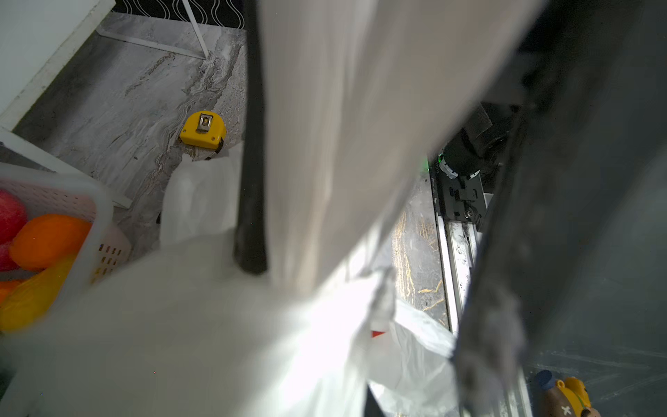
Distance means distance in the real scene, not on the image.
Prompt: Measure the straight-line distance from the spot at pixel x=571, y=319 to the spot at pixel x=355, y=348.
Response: Close to 43.6 centimetres.

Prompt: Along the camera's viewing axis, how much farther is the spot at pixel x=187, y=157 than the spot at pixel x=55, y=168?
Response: Depth difference is 13.8 centimetres.

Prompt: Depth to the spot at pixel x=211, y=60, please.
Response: Depth: 44.0 centimetres.

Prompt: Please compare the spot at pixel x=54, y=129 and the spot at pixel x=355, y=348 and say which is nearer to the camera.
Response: the spot at pixel x=355, y=348

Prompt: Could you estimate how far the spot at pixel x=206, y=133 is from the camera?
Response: Maybe 35.8 centimetres.

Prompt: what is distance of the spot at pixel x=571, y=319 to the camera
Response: Roughly 32.9 centimetres from the viewpoint.

